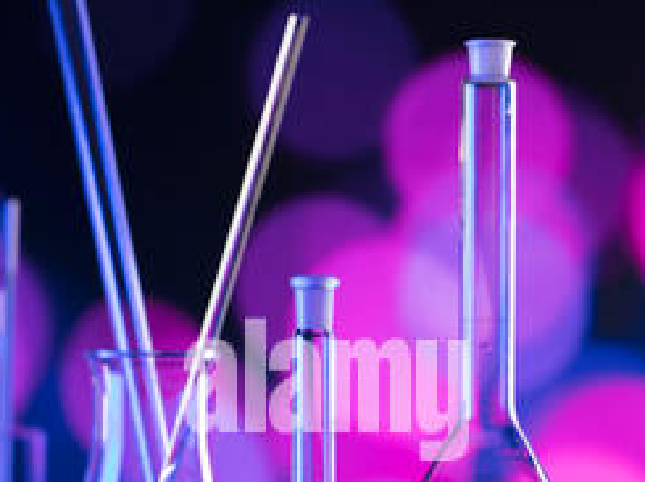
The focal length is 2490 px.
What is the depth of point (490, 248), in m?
0.816
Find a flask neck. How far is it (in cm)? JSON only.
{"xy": [488, 254], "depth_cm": 81.6}
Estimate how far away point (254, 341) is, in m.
1.010
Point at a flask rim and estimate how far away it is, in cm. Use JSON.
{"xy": [143, 356], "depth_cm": 84.2}
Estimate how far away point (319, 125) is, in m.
1.008
